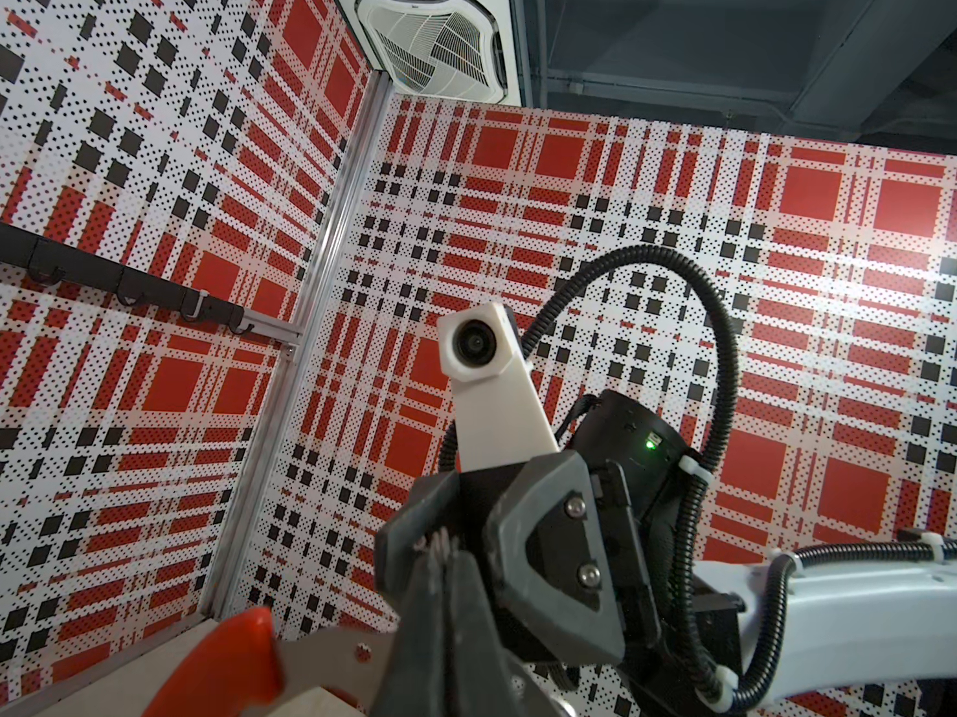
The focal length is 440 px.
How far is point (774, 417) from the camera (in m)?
0.596
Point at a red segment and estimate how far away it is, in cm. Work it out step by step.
Pixel: (851, 494)
Edge pixels: (846, 522), (861, 466)
Size in pixels = sqrt((861 - 846)^2 + (522 - 466)^2) = 58 px
True size ≈ 7.0 cm
Depth = focal length * true size / size in pixels = 440 * 7.0 / 58 = 53.1 cm
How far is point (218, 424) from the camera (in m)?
0.694
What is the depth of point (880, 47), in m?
1.952
